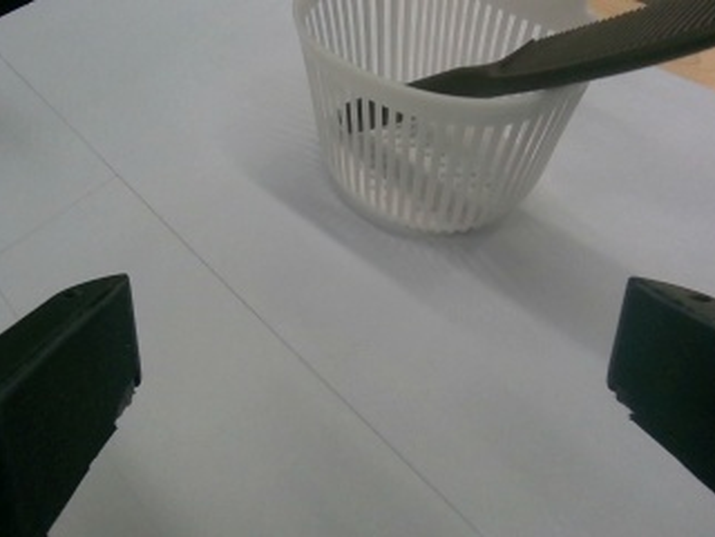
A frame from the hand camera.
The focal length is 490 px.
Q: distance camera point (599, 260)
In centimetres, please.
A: around 25.2 centimetres
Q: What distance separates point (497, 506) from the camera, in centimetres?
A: around 19.4 centimetres
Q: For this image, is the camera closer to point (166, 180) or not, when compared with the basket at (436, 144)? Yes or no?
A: no
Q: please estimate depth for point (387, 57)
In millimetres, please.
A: around 298 millimetres
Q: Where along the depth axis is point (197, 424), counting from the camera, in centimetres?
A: around 21.4 centimetres
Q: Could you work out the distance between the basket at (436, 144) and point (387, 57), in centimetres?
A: around 12.4 centimetres
